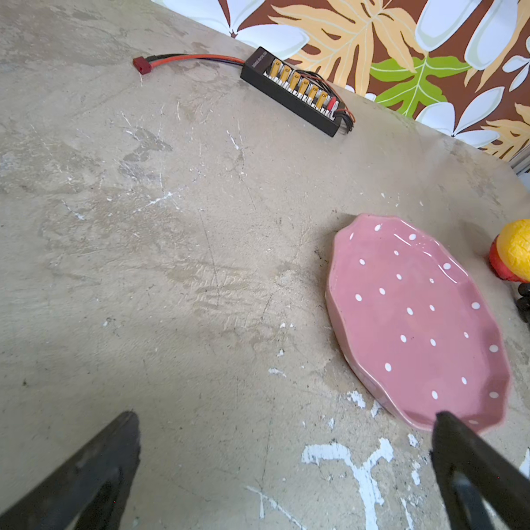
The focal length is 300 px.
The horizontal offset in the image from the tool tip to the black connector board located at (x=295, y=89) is 12mm to the right.
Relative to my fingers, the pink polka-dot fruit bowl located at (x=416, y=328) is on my right.
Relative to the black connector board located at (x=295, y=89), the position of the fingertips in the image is lower.
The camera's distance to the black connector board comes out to 391mm.
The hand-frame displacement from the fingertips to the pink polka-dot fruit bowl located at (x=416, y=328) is 117mm to the right, 82mm down and 150mm forward.
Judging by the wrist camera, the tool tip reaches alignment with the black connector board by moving up.
